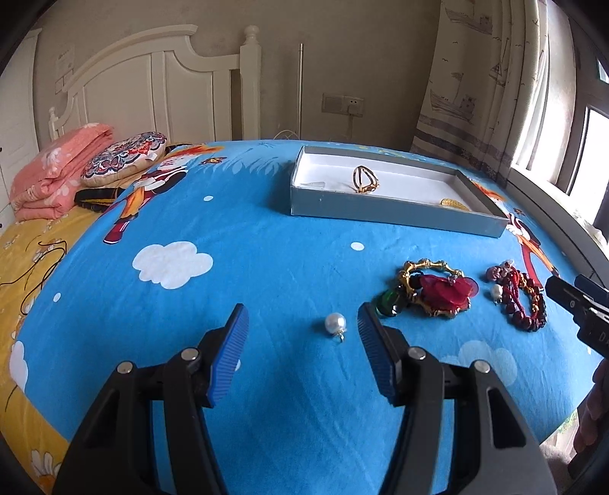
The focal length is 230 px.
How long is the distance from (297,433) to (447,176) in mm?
440

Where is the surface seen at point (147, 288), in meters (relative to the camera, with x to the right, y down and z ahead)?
(-0.132, 0.032, 0.164)

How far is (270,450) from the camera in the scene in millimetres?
88

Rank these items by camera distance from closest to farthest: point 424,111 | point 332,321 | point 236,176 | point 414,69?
point 332,321 < point 236,176 < point 424,111 < point 414,69

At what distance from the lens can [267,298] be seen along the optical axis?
16.7cm

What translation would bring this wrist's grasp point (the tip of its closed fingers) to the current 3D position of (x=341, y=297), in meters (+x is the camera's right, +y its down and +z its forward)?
(0.029, 0.000, 0.040)

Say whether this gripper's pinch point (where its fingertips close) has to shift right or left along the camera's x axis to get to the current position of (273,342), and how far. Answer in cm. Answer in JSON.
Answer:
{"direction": "left", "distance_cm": 1.9}

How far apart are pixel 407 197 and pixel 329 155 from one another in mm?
144

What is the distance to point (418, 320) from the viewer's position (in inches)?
6.06

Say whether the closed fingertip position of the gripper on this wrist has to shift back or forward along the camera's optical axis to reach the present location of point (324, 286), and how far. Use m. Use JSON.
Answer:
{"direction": "forward", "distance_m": 0.047}

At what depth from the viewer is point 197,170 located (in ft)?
1.14

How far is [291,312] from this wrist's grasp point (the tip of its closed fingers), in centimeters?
3.1

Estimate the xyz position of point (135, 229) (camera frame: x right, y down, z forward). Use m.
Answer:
(-0.198, -0.025, 0.225)

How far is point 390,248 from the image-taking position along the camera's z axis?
0.21 m

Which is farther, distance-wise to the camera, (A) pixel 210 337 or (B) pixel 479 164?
(B) pixel 479 164

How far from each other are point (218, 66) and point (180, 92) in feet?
0.68

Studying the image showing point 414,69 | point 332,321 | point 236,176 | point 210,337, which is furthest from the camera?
point 414,69

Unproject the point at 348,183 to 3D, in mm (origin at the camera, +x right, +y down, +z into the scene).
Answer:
(62, -93, 314)

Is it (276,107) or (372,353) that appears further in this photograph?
(276,107)

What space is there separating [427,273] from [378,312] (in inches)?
2.73

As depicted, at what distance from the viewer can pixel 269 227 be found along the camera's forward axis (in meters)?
0.23

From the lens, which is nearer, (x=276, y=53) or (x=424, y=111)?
(x=424, y=111)

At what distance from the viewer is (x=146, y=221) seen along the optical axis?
237mm

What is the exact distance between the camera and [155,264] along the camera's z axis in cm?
18.6

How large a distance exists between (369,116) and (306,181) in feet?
2.57

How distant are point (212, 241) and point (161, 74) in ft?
3.47

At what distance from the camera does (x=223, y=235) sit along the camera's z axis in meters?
0.22
